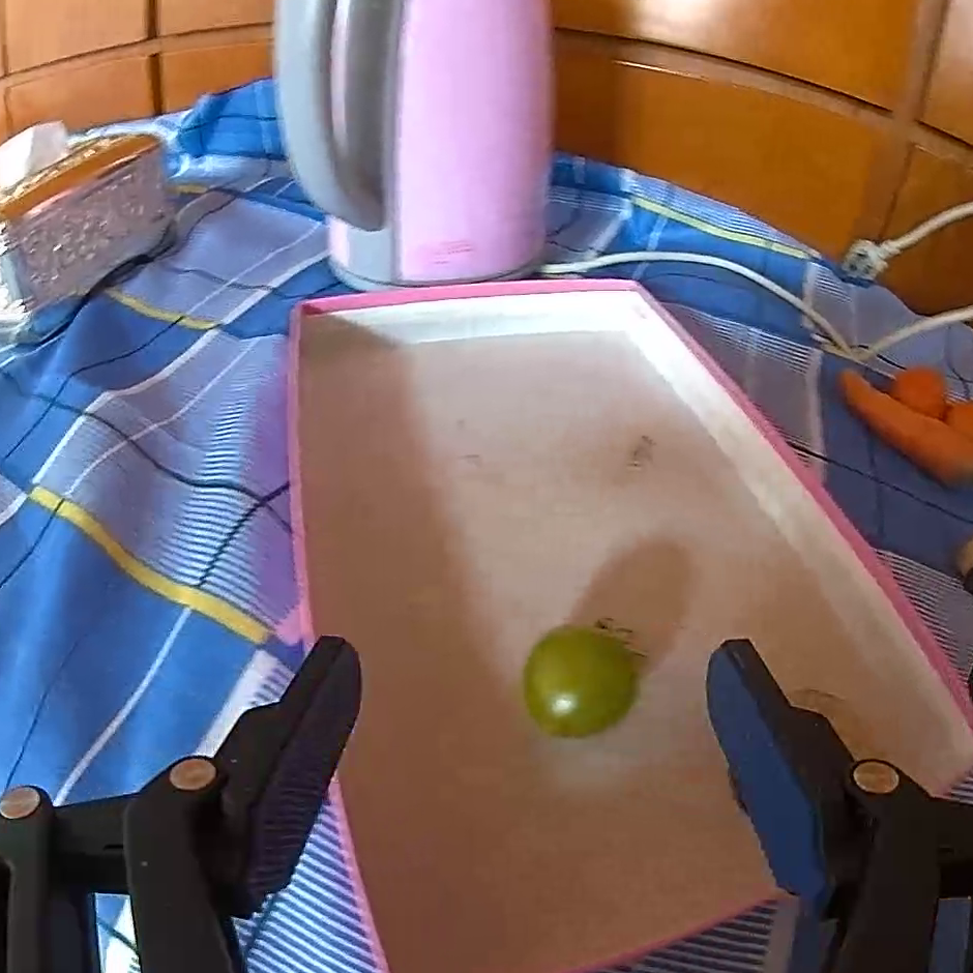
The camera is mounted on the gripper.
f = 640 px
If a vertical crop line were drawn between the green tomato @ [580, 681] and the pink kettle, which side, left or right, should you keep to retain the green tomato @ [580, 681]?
right
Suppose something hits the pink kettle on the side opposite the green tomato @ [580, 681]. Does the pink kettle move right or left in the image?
right
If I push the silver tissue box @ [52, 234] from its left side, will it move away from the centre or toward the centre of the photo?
toward the centre
